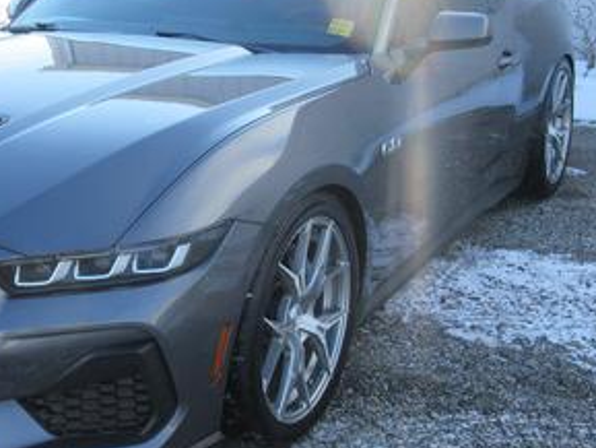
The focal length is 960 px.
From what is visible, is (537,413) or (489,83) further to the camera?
(489,83)

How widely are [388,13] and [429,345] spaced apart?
1166 millimetres

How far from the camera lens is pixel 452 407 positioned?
3021 millimetres

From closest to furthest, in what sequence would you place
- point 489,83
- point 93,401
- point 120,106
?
1. point 93,401
2. point 120,106
3. point 489,83

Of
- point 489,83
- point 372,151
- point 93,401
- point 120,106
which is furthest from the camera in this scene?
point 489,83

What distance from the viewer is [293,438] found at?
2.70m

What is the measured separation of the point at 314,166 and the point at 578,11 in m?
7.20

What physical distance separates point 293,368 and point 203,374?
1.54 ft

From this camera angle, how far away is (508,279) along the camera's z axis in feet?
13.5

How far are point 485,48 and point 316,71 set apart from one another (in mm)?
1308

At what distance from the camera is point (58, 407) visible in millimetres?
2070

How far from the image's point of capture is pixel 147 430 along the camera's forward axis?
2.16 meters

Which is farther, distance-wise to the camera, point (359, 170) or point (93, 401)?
point (359, 170)

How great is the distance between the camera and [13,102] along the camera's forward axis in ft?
8.27

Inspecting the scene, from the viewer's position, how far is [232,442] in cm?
271

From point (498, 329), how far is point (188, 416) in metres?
1.70

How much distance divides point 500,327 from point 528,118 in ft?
4.72

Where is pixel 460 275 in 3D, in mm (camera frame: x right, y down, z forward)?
(671, 214, 4139)

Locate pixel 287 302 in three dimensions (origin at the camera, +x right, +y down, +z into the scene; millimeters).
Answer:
(-31, 210, 2592)

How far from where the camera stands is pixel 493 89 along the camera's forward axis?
13.5 ft

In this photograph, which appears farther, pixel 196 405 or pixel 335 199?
pixel 335 199

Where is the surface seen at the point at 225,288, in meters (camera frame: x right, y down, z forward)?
(-0.17, 0.15, 2.25)

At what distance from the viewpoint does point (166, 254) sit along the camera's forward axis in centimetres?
212
